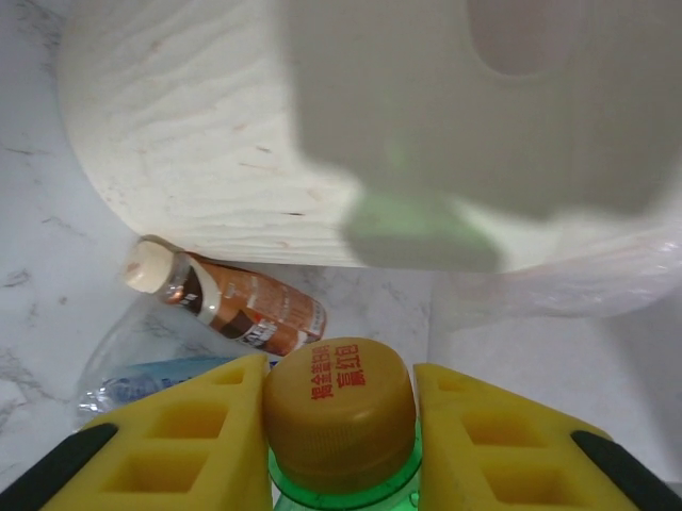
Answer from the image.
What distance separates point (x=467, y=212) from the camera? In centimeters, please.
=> Point (x=467, y=212) sits about 15.1 cm away.
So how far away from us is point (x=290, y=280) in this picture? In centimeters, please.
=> Maybe 42.8 cm.
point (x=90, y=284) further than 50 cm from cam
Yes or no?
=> No.
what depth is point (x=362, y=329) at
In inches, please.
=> Around 21.6 in.
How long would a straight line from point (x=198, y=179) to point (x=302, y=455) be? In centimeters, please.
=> They're about 16.5 cm apart.
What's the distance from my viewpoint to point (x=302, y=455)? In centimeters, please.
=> Maybe 7.3 cm.
